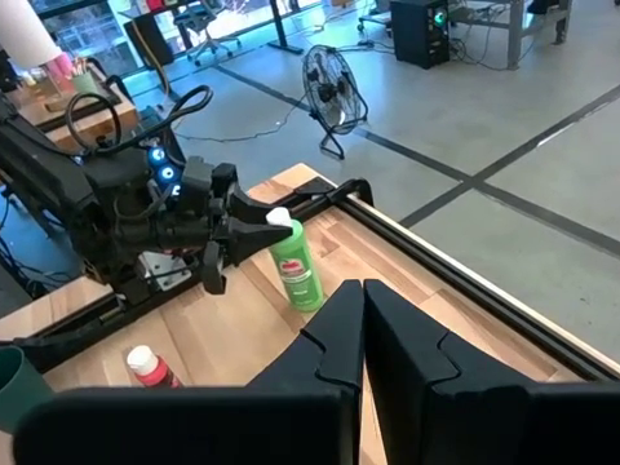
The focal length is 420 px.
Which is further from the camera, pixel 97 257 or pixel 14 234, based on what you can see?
pixel 14 234

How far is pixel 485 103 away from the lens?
2748 millimetres

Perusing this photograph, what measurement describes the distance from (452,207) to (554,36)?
2.31m

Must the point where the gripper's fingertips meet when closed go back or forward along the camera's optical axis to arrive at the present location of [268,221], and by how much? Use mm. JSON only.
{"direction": "forward", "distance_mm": 426}

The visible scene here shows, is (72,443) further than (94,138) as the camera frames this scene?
No

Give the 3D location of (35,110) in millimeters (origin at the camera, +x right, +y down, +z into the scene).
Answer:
(-1045, -466, 1635)

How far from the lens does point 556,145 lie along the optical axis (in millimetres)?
2212

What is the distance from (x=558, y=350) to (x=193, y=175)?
453mm

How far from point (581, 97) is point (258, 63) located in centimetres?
318.6

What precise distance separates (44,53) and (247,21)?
382.9cm

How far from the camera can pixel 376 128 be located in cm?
283.9

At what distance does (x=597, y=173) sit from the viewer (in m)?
1.96

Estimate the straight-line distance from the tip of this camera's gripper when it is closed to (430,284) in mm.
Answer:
505

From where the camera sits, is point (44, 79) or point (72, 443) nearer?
point (72, 443)

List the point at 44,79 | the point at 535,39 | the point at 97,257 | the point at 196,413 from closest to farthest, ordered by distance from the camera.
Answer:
the point at 196,413
the point at 97,257
the point at 44,79
the point at 535,39

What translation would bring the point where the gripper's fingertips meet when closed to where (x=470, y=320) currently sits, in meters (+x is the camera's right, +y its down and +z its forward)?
(0.189, 0.094, 0.415)

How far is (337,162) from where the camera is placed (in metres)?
2.62

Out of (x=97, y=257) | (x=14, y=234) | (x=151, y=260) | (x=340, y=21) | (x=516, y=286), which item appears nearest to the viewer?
(x=97, y=257)

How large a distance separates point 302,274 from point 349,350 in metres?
0.49

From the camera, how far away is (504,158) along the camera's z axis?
224.1 centimetres

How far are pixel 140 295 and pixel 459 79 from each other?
3.10 meters

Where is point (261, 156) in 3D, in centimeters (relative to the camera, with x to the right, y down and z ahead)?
(-32.8, -51.8, 290.1)

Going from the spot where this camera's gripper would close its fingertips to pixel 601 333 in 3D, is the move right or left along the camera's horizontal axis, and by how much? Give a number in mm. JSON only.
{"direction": "right", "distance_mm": 961}

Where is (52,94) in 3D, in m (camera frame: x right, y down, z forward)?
(-1.037, -0.555, 1.726)

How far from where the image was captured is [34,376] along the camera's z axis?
518 mm

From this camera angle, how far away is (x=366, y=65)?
383.3 centimetres

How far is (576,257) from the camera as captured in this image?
1.62 metres
